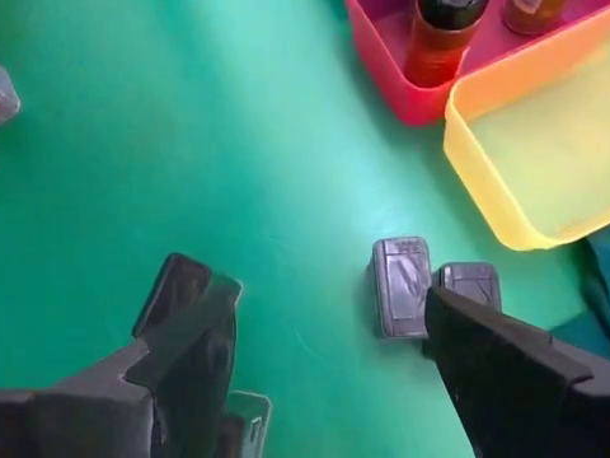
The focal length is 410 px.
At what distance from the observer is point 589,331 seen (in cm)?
28.9

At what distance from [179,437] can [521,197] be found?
1.059ft

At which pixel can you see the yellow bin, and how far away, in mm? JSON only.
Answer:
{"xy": [569, 140], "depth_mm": 331}

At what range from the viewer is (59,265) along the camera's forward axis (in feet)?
1.152

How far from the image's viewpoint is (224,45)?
393mm

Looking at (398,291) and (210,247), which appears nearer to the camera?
(398,291)

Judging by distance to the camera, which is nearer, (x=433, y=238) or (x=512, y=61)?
(x=512, y=61)

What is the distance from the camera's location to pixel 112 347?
32.7 centimetres

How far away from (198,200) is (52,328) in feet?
0.531

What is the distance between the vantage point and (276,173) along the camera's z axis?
1.157 feet

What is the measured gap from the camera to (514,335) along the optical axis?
76mm

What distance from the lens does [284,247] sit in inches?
13.17

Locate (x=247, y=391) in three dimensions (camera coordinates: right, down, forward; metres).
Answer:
(-0.044, 0.122, 0.308)

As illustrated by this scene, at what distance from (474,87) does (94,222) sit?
326 mm

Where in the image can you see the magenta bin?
[393,51]

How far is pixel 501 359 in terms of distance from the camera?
76 mm

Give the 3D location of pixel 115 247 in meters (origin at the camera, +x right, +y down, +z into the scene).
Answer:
(-0.164, 0.016, 0.350)

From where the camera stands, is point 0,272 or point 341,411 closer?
point 341,411

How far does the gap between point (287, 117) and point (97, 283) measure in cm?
21.7
